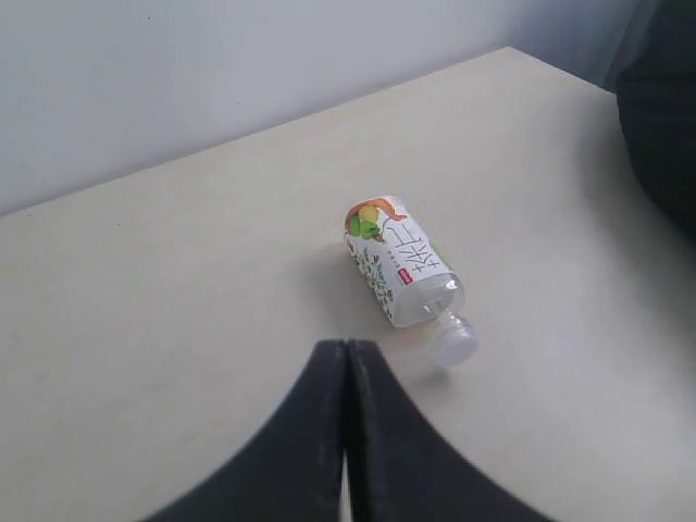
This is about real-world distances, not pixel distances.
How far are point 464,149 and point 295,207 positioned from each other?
0.826 ft

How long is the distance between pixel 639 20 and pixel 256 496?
4.271ft

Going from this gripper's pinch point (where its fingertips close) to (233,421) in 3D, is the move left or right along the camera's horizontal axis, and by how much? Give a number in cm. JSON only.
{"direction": "left", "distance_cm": 8.7}

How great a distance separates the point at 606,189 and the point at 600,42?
78.3cm

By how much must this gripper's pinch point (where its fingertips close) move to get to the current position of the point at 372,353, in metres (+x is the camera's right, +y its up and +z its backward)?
(0.004, 0.008, 0.012)

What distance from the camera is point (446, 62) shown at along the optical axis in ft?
2.980

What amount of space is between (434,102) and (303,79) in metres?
0.202

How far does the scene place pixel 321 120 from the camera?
74.1 centimetres

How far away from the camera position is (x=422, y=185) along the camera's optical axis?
63.8 centimetres

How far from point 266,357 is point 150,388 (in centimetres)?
9.2

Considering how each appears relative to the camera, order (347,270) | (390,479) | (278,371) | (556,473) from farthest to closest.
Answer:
(347,270)
(278,371)
(556,473)
(390,479)

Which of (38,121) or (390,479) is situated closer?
(390,479)

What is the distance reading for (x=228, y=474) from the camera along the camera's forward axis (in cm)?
6.8

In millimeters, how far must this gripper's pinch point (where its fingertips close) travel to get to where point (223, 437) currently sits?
311

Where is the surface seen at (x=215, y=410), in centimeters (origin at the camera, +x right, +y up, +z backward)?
(-9.9, -13.2, -40.8)

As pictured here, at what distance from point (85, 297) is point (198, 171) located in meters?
0.210

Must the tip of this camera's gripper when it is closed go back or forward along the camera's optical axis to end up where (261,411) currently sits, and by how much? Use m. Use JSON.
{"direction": "forward", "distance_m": 0.290}

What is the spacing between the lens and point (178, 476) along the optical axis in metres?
0.371

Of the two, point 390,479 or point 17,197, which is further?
point 17,197

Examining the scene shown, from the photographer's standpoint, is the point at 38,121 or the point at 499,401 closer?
the point at 499,401

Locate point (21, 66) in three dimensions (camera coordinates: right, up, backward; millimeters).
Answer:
(-294, 153, -488)

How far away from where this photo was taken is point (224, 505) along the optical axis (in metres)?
0.060

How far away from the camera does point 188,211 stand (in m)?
0.580

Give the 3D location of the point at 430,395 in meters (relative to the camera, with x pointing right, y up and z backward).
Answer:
(0.066, -0.127, -0.428)

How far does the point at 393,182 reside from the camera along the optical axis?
640 millimetres

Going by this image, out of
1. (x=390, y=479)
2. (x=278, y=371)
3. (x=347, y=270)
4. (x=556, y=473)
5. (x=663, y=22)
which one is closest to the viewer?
(x=390, y=479)

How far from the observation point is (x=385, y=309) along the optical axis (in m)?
0.472
